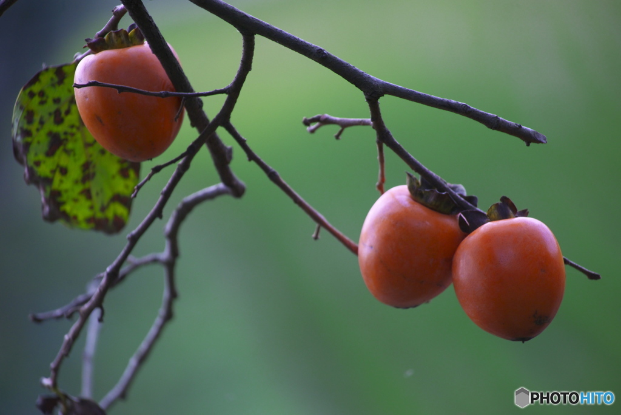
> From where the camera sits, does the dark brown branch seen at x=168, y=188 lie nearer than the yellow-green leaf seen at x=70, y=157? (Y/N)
Y.
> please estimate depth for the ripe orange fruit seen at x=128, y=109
31.8 cm.
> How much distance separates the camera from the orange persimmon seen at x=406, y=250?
33.5 cm.
